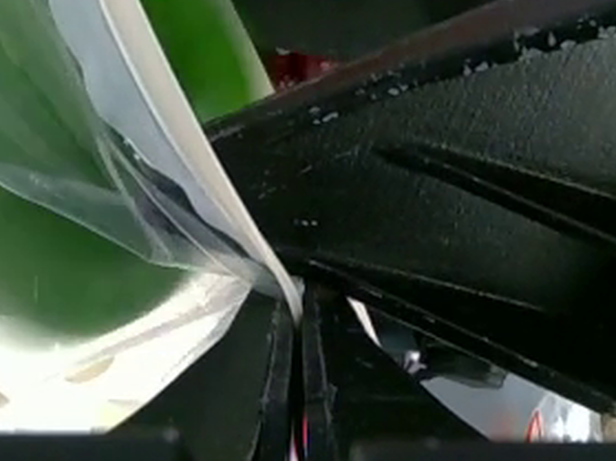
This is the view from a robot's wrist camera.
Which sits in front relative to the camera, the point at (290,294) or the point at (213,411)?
point at (213,411)
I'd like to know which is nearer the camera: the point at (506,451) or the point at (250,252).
point at (506,451)
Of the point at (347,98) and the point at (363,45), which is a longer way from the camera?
point at (363,45)
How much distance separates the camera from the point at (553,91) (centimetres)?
11
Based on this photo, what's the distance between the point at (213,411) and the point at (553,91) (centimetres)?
6
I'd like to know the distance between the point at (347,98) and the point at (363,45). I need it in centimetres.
10
